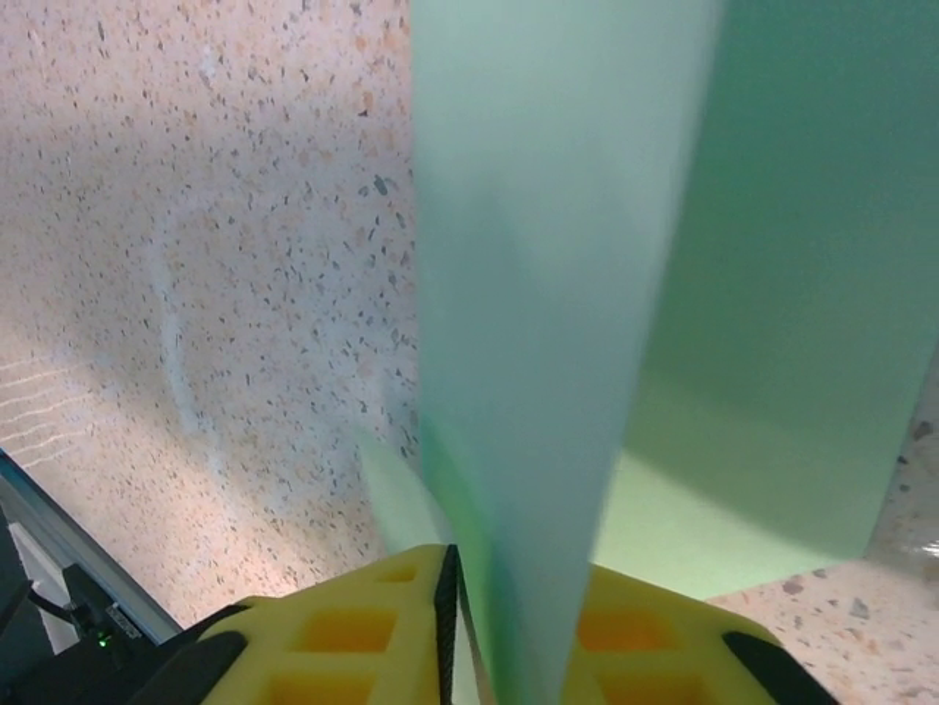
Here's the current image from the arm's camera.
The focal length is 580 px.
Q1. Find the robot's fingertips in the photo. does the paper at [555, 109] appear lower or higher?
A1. higher

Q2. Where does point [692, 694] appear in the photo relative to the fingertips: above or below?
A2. below

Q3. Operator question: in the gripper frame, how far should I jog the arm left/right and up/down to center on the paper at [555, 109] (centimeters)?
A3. right 1.2 centimeters and up 6.7 centimeters

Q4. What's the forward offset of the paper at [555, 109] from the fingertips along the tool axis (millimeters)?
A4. 36 millimeters

